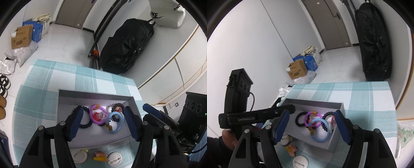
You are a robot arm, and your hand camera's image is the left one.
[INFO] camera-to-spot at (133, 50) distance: 38.4 centimetres
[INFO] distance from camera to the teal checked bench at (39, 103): 13.3 centimetres
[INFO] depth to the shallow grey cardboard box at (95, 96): 16.3 centimetres
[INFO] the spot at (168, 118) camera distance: 12.9 centimetres
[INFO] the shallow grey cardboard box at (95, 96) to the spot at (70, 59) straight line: 89.3 centimetres
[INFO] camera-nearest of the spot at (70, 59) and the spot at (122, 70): the spot at (122, 70)
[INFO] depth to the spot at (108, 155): 13.9 centimetres
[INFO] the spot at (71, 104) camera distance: 17.2 centimetres
